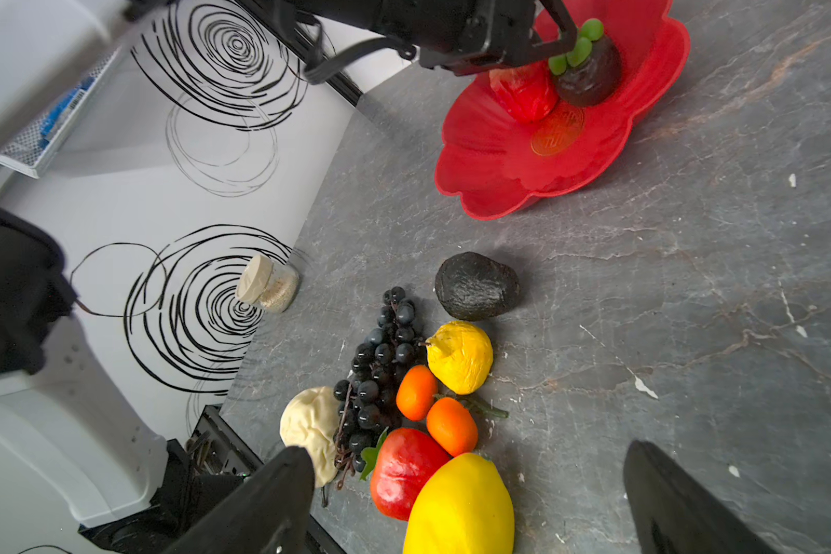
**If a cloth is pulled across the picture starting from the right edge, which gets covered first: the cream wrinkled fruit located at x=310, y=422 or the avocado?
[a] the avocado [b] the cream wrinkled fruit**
a

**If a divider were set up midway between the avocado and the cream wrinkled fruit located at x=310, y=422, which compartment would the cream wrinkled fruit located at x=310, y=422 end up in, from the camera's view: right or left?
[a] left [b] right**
a

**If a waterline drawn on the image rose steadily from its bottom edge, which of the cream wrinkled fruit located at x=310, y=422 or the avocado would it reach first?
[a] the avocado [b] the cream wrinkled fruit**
b

